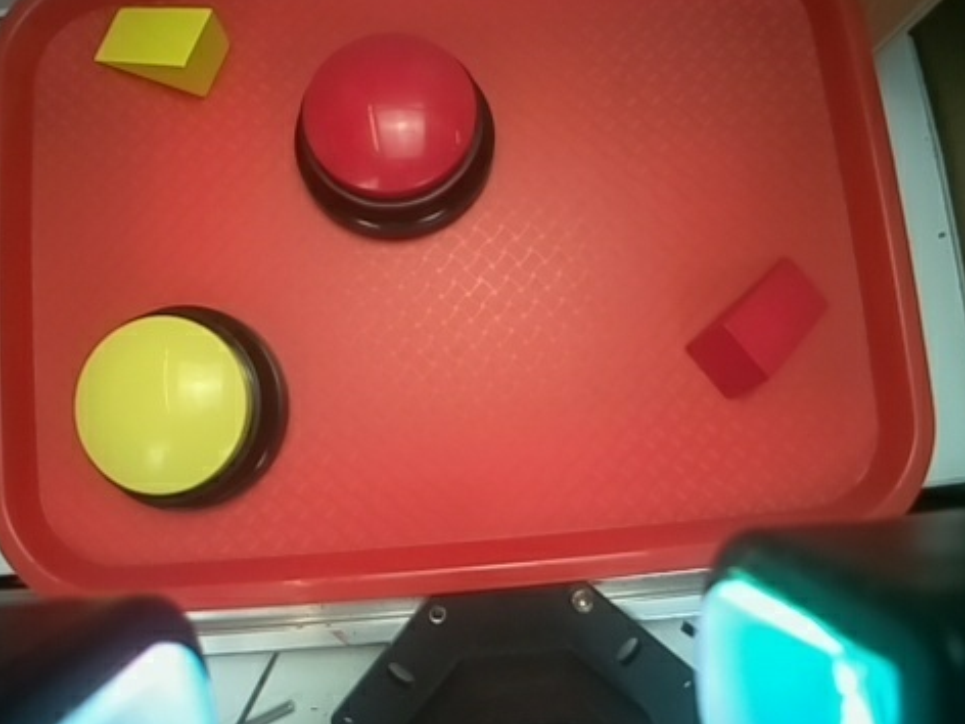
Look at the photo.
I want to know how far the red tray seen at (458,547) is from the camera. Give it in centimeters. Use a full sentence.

The distance from the camera to the red tray seen at (458,547) is 32 centimeters.

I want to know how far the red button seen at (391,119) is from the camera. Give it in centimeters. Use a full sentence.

The distance from the camera to the red button seen at (391,119) is 30 centimeters.

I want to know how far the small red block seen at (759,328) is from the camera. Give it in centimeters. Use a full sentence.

The distance from the camera to the small red block seen at (759,328) is 31 centimeters.

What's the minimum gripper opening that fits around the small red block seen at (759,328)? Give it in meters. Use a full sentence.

The true width of the small red block seen at (759,328) is 0.04 meters.

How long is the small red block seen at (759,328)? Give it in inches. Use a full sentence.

The longest visible dimension of the small red block seen at (759,328) is 3 inches.

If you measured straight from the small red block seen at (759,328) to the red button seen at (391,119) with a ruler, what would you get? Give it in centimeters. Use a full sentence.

Going straight from the small red block seen at (759,328) to the red button seen at (391,119) covers 19 centimeters.

